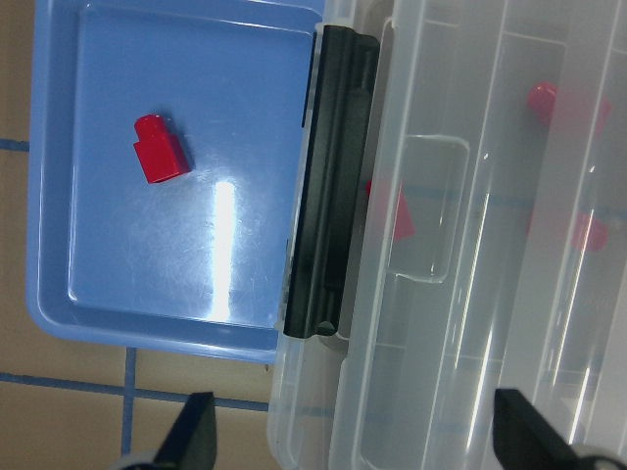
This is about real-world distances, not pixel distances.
Straight-line distance, pixel (173, 50) to pixel (47, 96): 116 millimeters.
Between pixel (310, 282) and pixel (223, 230), the distance is 196 millimeters.
The image puts pixel (310, 282) at a depth of 261 millimeters.
The distance between the lens and pixel (154, 154) is 401 millimeters.
Along the camera's viewing axis, pixel (47, 96) is 394 millimeters out.
From pixel (265, 251) to pixel (154, 154) it is 132 millimeters.
